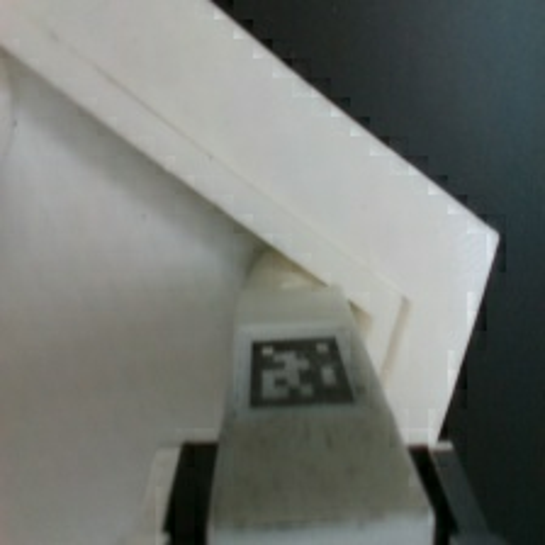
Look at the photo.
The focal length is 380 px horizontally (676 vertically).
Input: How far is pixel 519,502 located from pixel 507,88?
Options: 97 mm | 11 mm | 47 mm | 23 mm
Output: 97 mm
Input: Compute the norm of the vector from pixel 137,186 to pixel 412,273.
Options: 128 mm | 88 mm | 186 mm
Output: 88 mm
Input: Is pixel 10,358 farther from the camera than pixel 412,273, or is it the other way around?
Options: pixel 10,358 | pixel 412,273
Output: pixel 10,358
